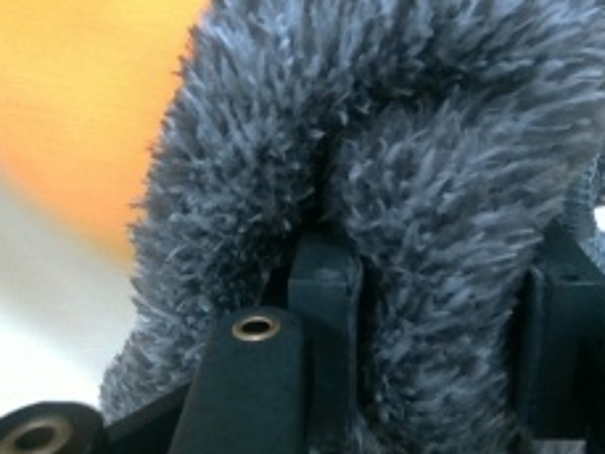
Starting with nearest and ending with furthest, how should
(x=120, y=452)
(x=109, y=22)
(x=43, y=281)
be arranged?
(x=120, y=452) < (x=109, y=22) < (x=43, y=281)

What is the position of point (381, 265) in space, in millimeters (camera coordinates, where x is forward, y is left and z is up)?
(78, -11, -5)

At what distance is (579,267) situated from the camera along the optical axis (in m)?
0.07

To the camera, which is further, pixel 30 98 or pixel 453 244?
pixel 30 98

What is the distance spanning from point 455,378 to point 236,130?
4.4 cm

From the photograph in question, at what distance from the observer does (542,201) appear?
72 millimetres

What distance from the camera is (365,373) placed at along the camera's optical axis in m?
0.08

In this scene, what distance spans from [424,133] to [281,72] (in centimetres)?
2.0

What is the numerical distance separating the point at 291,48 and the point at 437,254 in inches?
1.26

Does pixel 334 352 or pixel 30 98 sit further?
pixel 30 98

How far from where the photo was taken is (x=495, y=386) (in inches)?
3.07

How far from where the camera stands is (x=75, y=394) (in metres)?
0.20

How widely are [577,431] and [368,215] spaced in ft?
0.13

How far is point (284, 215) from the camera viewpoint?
85mm

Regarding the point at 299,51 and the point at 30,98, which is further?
the point at 30,98

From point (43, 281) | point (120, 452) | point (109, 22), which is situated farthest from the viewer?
point (43, 281)

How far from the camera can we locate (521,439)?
0.08m

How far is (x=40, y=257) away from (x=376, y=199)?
0.18 m

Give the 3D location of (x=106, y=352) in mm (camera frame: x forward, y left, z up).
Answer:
(207, 66, -43)

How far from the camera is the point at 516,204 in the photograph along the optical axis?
71mm

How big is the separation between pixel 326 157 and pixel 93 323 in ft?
0.51

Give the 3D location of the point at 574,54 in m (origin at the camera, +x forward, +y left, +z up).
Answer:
(0.066, -0.033, 0.021)

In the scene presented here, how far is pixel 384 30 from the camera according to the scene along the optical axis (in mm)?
67
